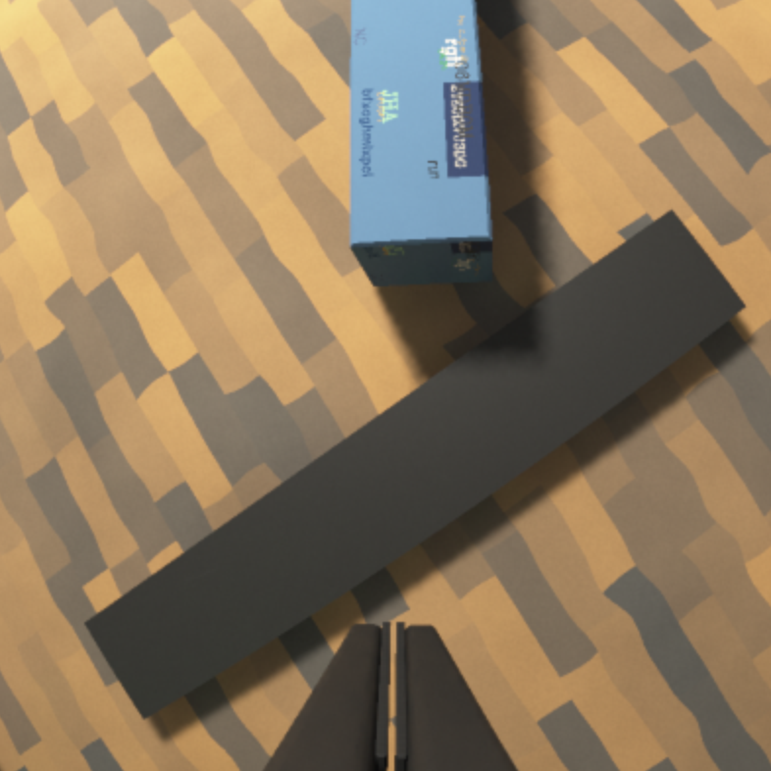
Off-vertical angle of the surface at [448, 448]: 90 degrees
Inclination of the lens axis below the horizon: 78 degrees
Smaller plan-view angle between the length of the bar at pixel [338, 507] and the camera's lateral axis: 34 degrees
